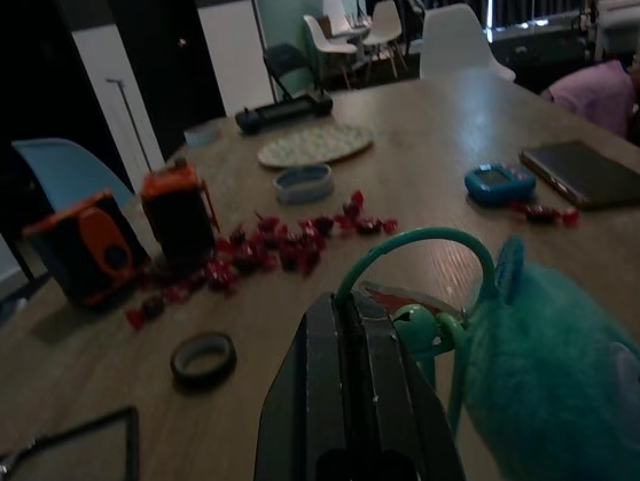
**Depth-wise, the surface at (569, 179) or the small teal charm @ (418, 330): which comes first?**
The small teal charm @ (418, 330)

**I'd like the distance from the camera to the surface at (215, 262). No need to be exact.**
47 cm

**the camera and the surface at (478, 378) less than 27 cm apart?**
Yes

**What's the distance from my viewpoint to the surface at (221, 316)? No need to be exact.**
39 cm

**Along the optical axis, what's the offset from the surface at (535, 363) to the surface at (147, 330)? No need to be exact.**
28 cm

